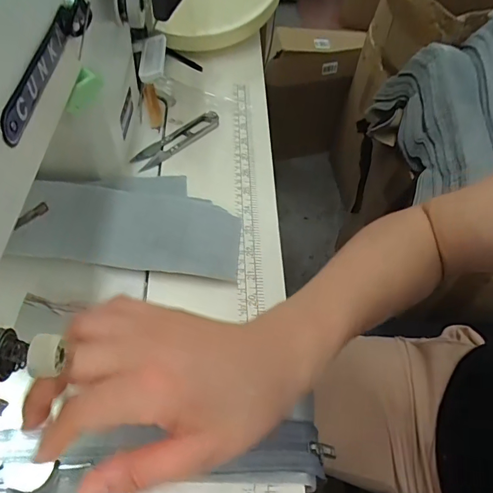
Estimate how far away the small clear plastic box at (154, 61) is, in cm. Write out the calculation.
Edge pixels: (155, 35), (150, 83)
True size ~ 5.2 cm
Size in the image = sqrt((155 - 150)**2 + (83 - 35)**2) = 48 px
Focal length ~ 410 px
Distance from the camera = focal length * true size / size in the image = 410 * 5.2 / 48 = 44.4 cm
